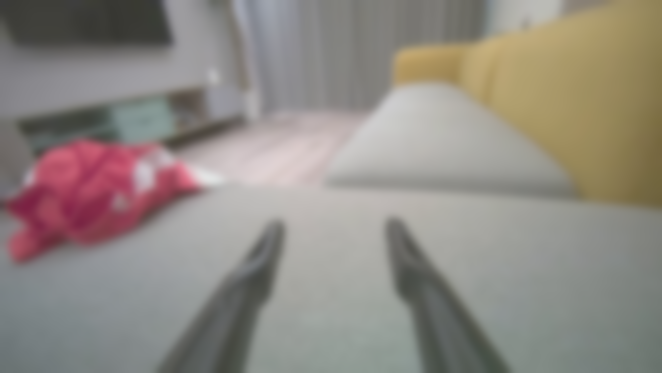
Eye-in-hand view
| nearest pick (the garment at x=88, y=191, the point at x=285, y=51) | garment at x=88, y=191 |
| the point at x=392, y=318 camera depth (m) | 0.20 |
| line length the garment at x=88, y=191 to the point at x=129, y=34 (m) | 2.43 |
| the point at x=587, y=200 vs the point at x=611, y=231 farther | point at x=587, y=200 |
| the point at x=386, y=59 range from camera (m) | 3.16 |
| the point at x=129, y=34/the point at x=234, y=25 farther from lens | point at x=234, y=25 |
